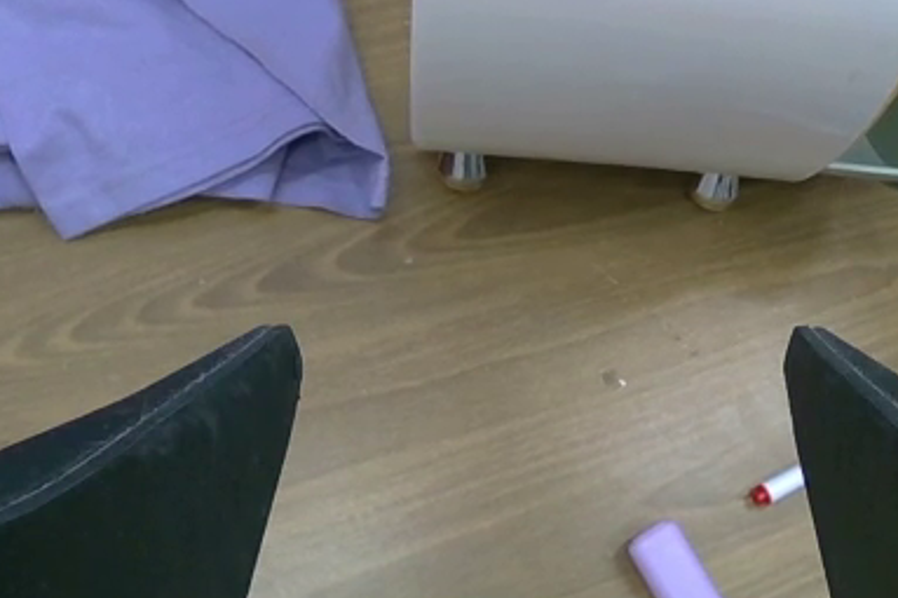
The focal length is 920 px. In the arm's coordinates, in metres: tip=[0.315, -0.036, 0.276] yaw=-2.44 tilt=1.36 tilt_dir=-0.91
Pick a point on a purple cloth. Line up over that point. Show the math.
Purple cloth: at (111, 45)
Going straight down, the gripper lands at: (450, 566)
Offset right in the image ≈ -0.165 m
Offset up in the image ≈ 0.210 m
Image right, in the arm's axes = (cos(yaw), sin(yaw)) = (cos(-2.44), sin(-2.44)) = (-0.764, -0.645)
Image up, in the arm's axes = (-sin(yaw), cos(yaw)) = (0.645, -0.764)
Move = offset right × image right + offset up × image up = -0.165 × (-0.764, -0.645) + 0.210 × (0.645, -0.764) = (0.262, -0.054) m
Target = tip + move = (0.315, -0.036) + (0.262, -0.054) = (0.577, -0.090) m
Length of the move = √(0.262² + (-0.054)²) = 0.268 m
Already lined up (within 0.02 m)? 0.268 ≥ 0.02, so no
